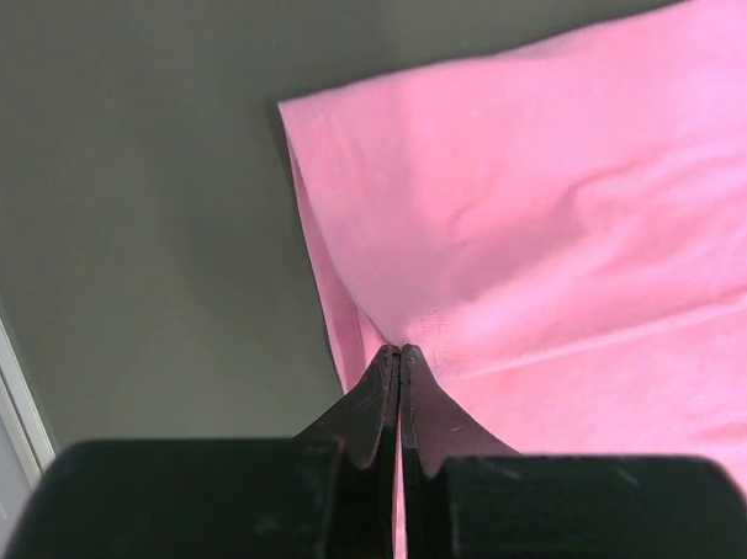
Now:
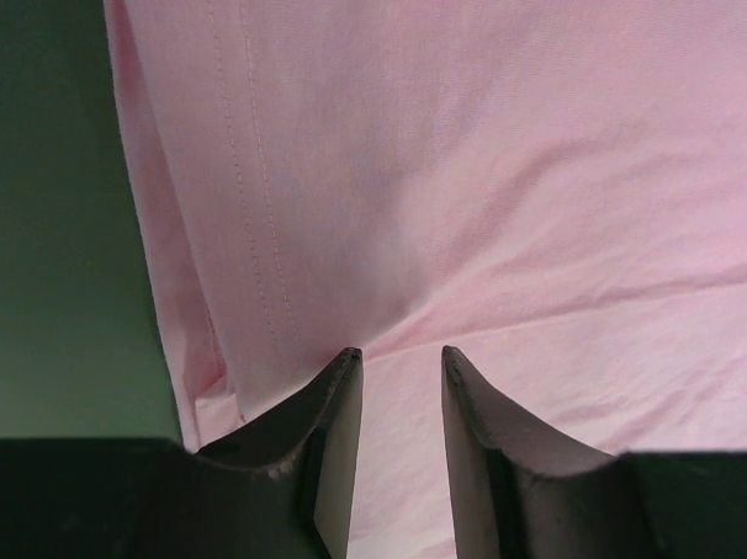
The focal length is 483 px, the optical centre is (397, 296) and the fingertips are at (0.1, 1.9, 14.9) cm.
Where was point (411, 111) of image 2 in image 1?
[456, 177]
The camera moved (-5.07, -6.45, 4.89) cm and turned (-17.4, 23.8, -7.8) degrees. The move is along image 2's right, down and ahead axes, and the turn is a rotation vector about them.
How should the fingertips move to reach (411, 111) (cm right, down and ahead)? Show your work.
Same point in image 1: (456, 177)
Lens distortion: small
With the camera's turn undone = (456, 177) rotated by (17.4, -23.8, 7.8) degrees = (274, -9)
Disparity in x = 274 - 411 = -137 px
Pixels from centre = 274 - 397 = -123 px
Depth = (focal length * move right - pixels from centre * move ahead) / disparity = (483 * (-5.07) - (-123) * 4.89) / (-137) = (-2448.81 - (-601.47)) / (-137) = -1847.34 / (-137) = 13.5 cm
Right of the camera = (x - centre x) * depth / focal length = (411 - 397) * 13.5 / 483 = 0.4 cm
Down from the camera = (y - centre y) * depth / focal length = (111 - 296) * 13.5 / 483 = -5.2 cm
From the fingertips = (right, down, depth) - fingertips = (0.4, -5.2, 13.5) - (0.1, 1.9, 14.9) = (0.3, -7.1, -1.4) cm
Between the fingers? no
